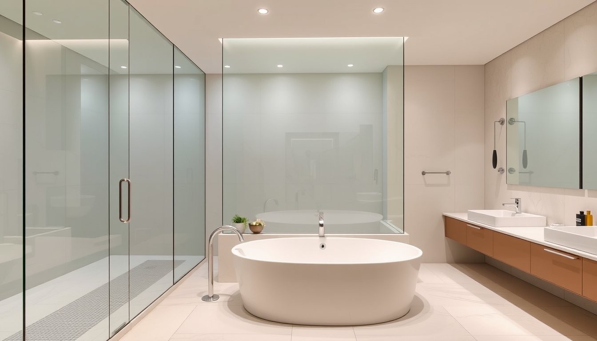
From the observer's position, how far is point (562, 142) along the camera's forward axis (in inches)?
134

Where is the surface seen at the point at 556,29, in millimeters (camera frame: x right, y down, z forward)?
(2408, -1315, 3414)

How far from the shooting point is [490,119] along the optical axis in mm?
4617

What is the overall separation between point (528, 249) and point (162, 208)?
10.6 feet

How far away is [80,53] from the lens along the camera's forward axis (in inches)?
87.4

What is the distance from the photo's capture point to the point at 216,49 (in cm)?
409

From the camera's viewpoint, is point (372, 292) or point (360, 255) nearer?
point (372, 292)

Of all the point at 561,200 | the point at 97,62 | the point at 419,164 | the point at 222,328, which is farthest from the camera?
the point at 419,164

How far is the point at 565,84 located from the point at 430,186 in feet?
6.18

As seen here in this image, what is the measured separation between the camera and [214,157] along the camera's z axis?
201 inches

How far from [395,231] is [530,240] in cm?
127

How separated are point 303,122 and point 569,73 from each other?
2.48m

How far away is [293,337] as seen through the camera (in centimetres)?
266

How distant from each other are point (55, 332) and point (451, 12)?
363 centimetres

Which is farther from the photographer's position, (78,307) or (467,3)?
(467,3)

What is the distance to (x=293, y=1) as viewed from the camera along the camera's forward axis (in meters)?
2.95

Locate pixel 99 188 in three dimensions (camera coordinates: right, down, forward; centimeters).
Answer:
(-132, 12, 243)

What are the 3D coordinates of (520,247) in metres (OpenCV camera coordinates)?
(1.91, 0.67, 3.14)

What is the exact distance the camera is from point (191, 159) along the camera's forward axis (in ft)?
14.7

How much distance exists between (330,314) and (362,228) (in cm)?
128

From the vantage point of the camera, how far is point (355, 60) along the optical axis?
12.8 ft

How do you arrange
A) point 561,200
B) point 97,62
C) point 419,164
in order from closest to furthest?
point 97,62 → point 561,200 → point 419,164

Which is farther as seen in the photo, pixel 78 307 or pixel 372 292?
pixel 372 292
